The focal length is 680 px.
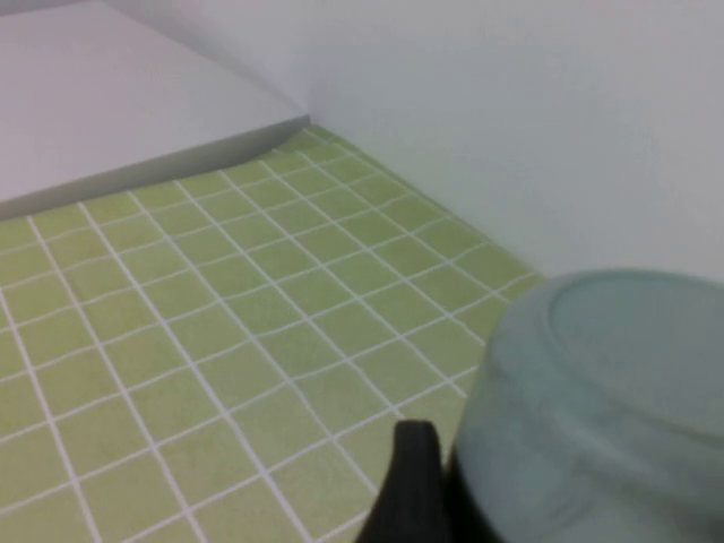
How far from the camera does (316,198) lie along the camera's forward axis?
629 mm

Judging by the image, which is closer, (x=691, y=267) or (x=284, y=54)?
(x=691, y=267)

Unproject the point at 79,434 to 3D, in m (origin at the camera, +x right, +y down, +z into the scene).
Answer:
(-0.160, 0.091, 0.404)

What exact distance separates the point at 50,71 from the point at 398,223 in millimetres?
494

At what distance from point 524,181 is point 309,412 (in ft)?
0.813

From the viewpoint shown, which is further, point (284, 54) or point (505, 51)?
point (284, 54)

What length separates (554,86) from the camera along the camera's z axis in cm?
47.0

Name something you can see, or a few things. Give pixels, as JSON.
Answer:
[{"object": "cup", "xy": [598, 395]}]

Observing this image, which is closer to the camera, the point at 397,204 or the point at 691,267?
the point at 691,267

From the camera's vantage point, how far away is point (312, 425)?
408mm

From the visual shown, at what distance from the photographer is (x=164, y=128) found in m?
0.699

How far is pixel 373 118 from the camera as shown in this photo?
0.655m

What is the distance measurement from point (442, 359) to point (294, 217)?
0.214 meters

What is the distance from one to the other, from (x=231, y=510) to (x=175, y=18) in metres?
0.739

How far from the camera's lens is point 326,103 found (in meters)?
0.715

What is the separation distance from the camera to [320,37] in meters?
0.676

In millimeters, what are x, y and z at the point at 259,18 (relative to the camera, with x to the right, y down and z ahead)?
(-102, -287, 753)

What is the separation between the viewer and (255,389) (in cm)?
43.2
